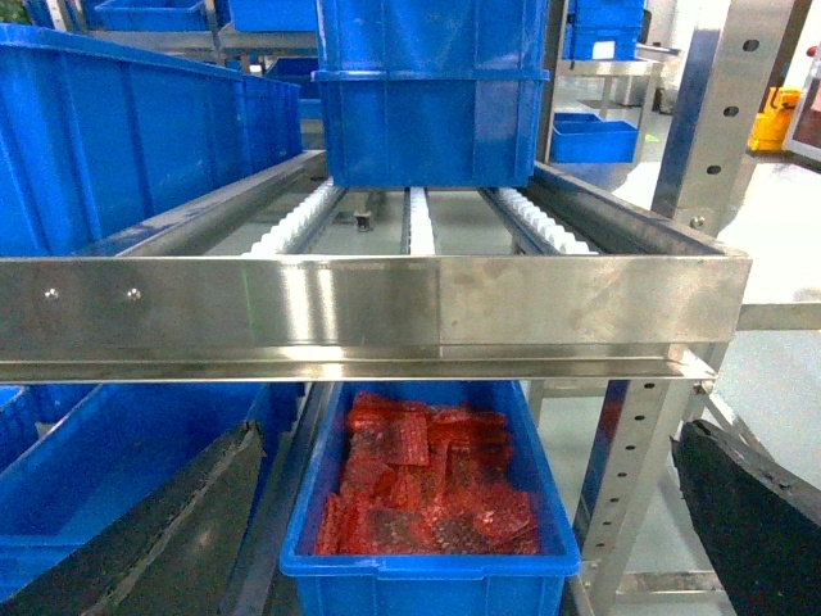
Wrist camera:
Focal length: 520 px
**Question:** Give me the width of the large blue bin at 398,131, please. (Unit: centimetres) Roughly is fine. Answer in JSON.
**Answer:** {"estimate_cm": 16}

**Question:** Please estimate the real-world length of the large blue bin at 398,131, taking its longest visible dimension. (Unit: centimetres) Roughly is fine. Answer in JSON.
**Answer:** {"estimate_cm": 32}

